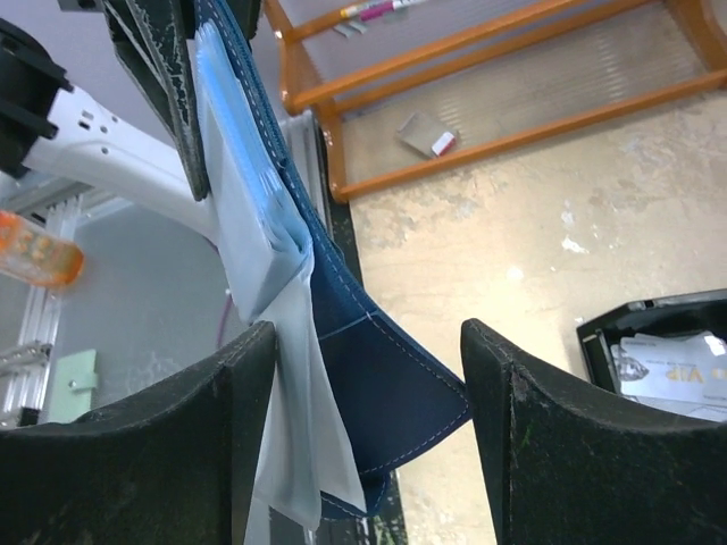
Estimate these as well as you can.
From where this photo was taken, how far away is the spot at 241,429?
10.7 centimeters

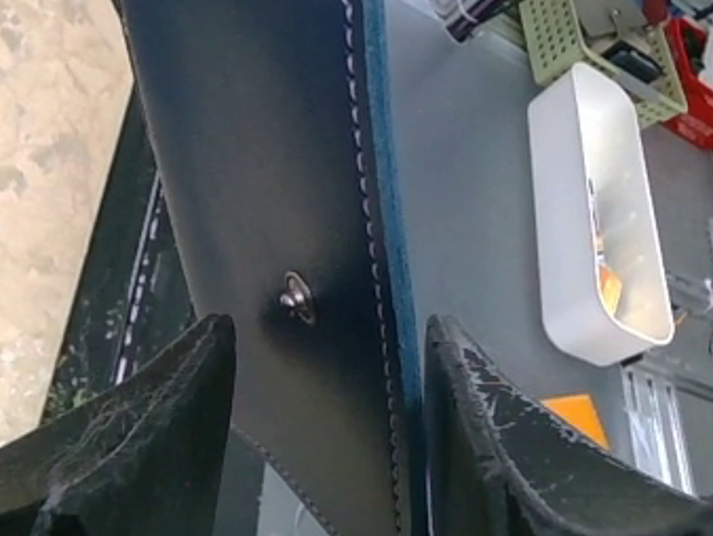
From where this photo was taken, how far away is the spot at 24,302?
53.1 centimeters

